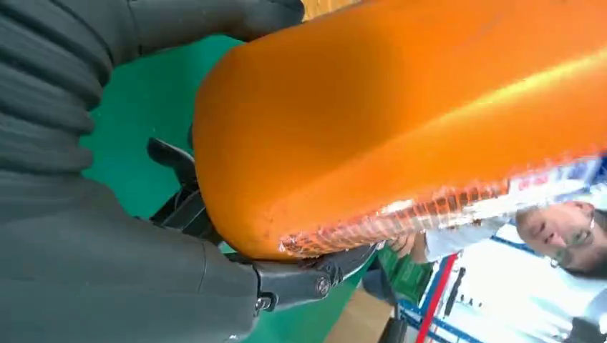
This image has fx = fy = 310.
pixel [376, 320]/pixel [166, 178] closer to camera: Pixel [166, 178].
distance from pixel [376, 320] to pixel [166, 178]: 70.2 cm.
